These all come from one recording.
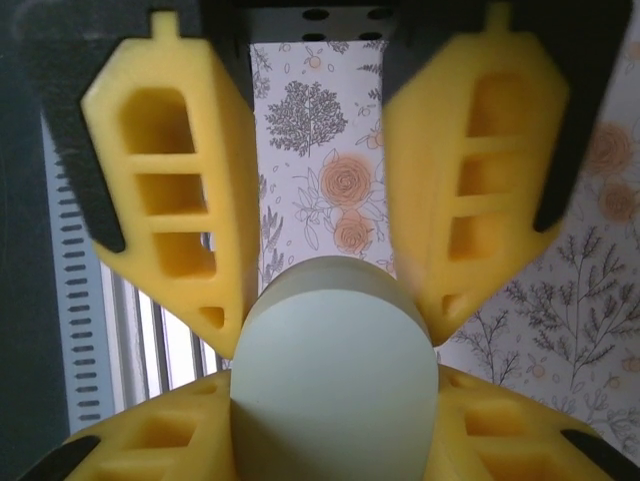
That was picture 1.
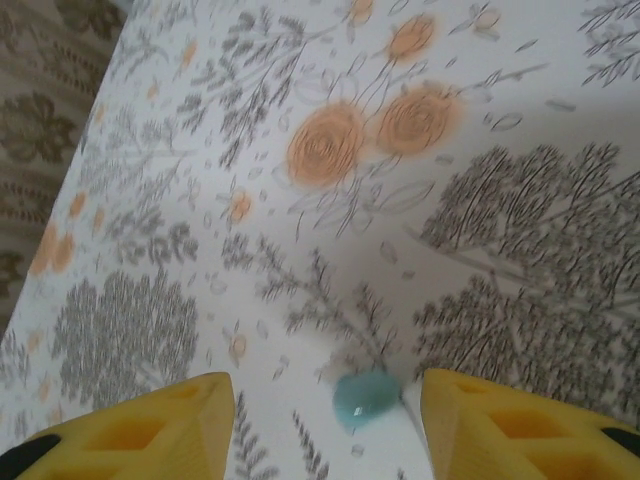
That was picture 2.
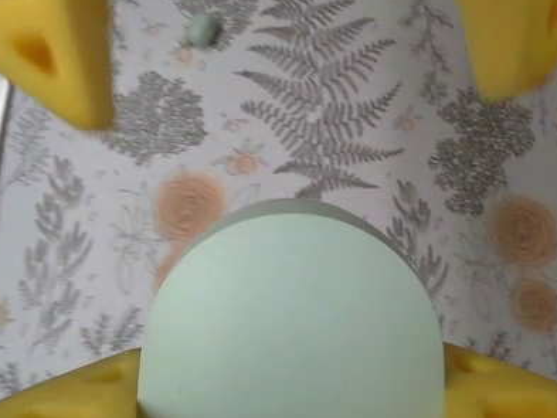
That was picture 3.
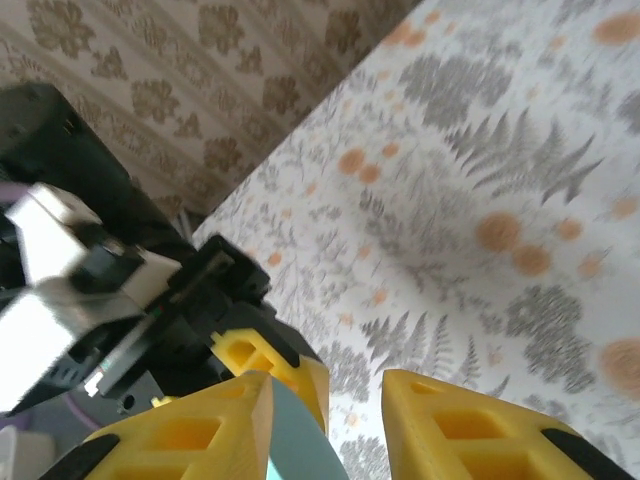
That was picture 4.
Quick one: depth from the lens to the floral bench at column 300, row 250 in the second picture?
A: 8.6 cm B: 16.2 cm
B
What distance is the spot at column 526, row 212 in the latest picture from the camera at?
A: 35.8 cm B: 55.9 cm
A
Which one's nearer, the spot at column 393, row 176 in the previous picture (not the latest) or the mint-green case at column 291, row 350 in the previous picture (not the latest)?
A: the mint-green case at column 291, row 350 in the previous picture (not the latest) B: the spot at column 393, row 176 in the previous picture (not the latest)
A
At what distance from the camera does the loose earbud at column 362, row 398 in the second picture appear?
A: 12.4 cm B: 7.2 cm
A
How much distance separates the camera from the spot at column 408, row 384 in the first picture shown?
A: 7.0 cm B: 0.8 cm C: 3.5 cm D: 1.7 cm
A
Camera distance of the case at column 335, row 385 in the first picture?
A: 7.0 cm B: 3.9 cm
A
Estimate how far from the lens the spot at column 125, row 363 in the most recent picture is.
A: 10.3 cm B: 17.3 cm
B
